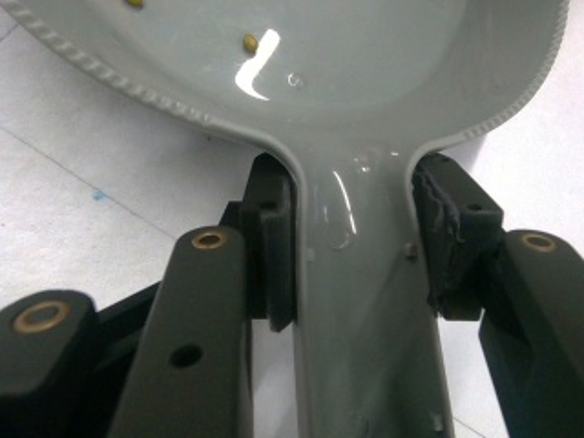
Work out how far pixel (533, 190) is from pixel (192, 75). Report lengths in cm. 12.8 cm
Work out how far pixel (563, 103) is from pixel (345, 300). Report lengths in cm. 14.2 cm
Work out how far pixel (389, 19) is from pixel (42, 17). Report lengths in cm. 10.1 cm
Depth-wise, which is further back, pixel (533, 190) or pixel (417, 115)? pixel (533, 190)
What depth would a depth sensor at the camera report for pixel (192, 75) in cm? 10.9 cm
